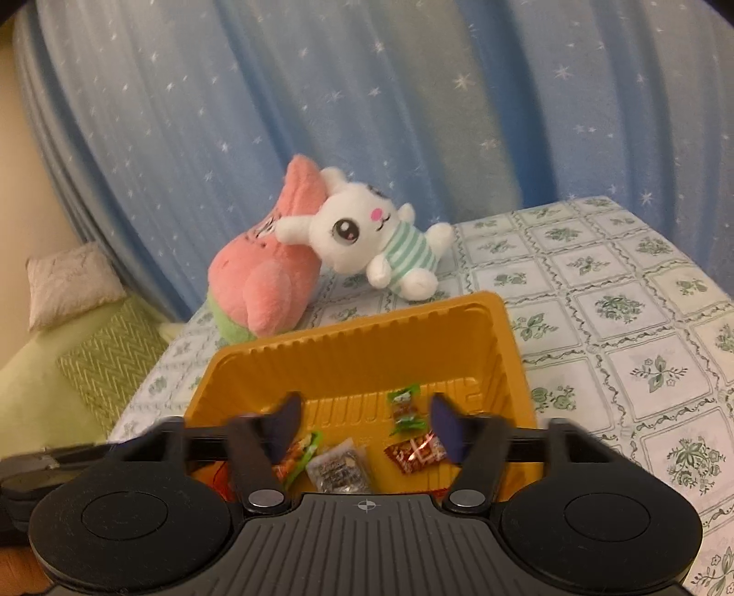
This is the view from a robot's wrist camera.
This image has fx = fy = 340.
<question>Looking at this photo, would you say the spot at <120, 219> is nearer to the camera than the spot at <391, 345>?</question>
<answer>No</answer>
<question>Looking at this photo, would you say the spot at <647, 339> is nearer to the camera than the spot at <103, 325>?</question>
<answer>Yes</answer>
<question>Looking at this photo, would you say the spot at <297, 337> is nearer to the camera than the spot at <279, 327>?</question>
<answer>Yes</answer>
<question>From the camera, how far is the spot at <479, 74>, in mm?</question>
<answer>386</answer>
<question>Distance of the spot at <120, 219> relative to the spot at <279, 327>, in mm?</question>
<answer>1148</answer>
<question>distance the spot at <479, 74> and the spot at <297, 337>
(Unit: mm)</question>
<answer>441</answer>
